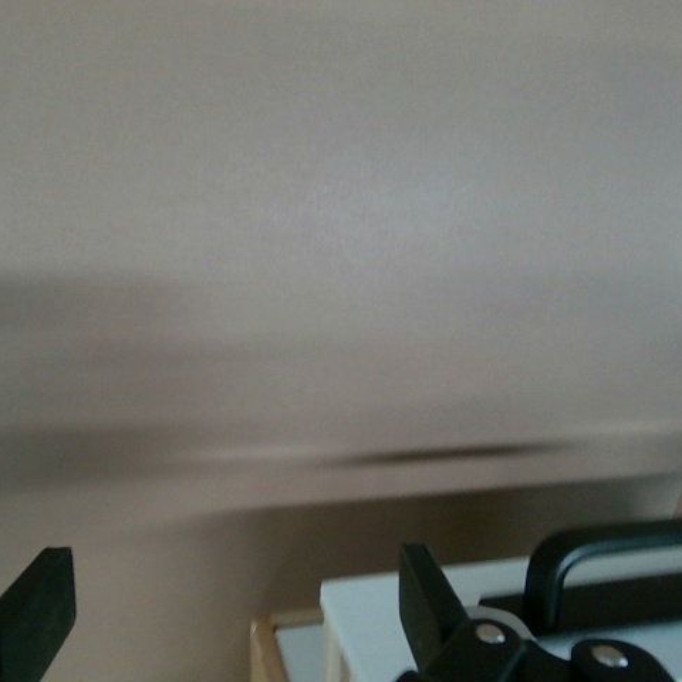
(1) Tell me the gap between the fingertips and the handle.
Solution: About 0.136 metres.
